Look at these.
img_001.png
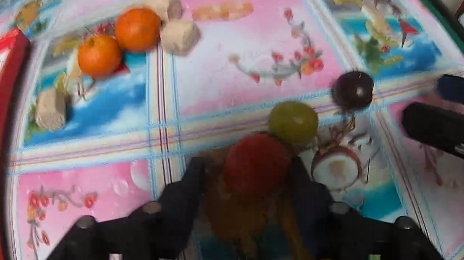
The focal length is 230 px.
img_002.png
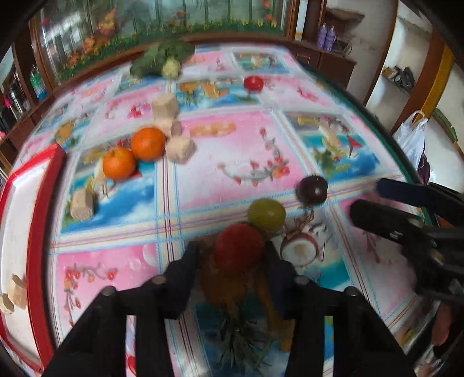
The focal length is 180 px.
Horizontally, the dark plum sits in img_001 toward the right.
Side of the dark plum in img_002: right.
